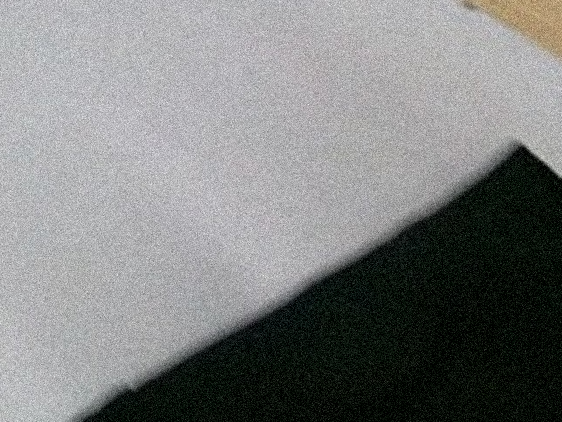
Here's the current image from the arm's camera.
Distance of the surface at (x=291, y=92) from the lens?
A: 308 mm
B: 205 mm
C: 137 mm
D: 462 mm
B
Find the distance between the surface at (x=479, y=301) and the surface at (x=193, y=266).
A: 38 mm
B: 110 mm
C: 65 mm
C
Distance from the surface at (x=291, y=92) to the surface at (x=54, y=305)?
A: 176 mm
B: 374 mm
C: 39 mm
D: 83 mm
D
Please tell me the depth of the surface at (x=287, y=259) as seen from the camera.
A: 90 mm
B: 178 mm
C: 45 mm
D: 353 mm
B
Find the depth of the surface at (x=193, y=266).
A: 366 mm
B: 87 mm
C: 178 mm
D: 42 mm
C
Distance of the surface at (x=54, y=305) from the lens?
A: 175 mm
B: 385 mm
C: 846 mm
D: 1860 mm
A
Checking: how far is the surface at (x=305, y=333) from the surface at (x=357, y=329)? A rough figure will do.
11 mm
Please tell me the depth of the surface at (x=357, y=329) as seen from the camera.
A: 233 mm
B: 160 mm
B
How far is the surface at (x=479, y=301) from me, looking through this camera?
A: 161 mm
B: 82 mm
A
